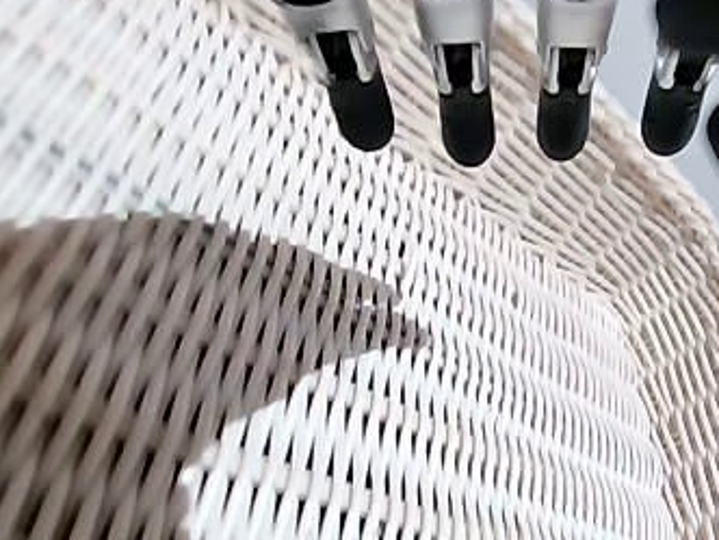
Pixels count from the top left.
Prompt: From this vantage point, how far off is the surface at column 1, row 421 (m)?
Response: ~0.12 m

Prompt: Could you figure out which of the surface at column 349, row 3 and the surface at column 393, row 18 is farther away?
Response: the surface at column 393, row 18

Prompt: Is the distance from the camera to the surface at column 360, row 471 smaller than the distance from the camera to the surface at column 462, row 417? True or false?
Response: true

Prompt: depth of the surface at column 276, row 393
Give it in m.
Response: ~0.16 m

